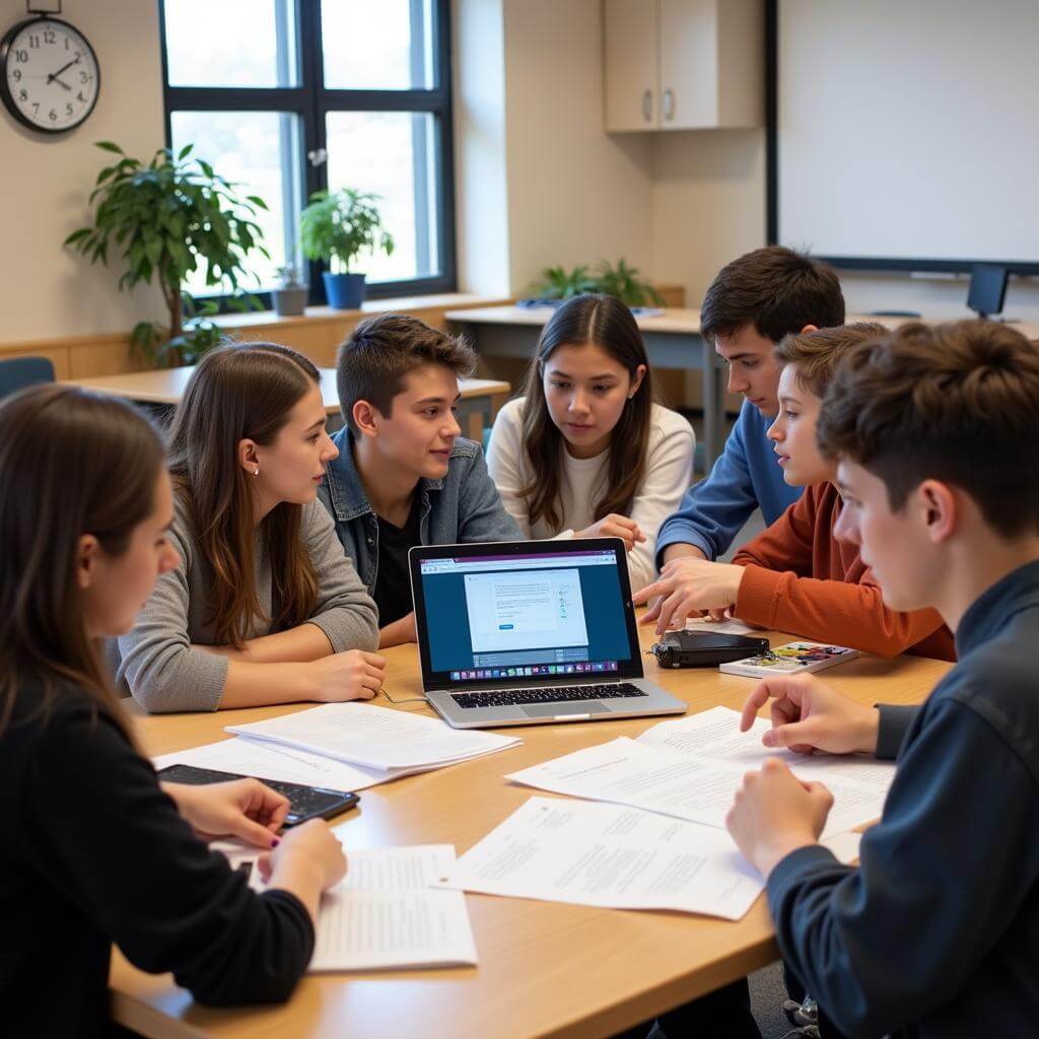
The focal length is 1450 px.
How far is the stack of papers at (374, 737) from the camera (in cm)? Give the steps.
Endpoints: (230, 728), (519, 741)
True size: about 34.2 cm
Size in the image = sqrt((519 - 230)^2 + (741 - 728)^2) = 289 px
Depth = focal length * true size / size in the image = 1450 * 34.2 / 289 = 171.6 cm
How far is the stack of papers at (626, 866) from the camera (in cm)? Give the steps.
Endpoints: (460, 856), (762, 887)
True size: about 28.1 cm
Size in the image = sqrt((762 - 460)^2 + (887 - 856)^2) = 304 px
Depth = focal length * true size / size in the image = 1450 * 28.1 / 304 = 134.0 cm
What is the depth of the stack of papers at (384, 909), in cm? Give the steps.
Endpoints: (312, 959), (477, 959)
True size: about 14.1 cm
Size in the image = 477 - 312 = 165 px
Depth = focal length * true size / size in the image = 1450 * 14.1 / 165 = 123.9 cm
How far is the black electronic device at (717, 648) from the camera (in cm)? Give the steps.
Endpoints: (652, 648), (769, 648)
True size: about 16.4 cm
Size in the image = 769 - 652 = 117 px
Depth = focal length * true size / size in the image = 1450 * 16.4 / 117 = 203.2 cm
